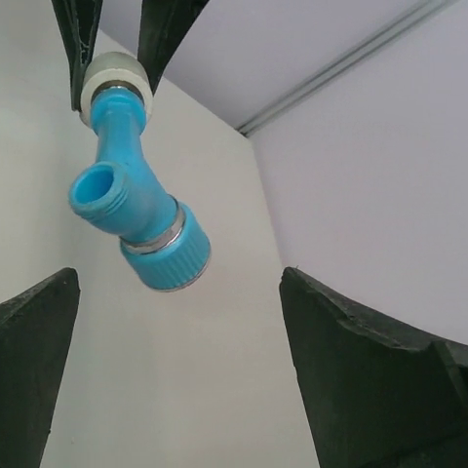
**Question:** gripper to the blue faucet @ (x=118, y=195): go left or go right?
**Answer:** Left, I think.

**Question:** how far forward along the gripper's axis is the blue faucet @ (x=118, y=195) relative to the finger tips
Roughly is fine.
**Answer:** 0.01 m along the approach axis.

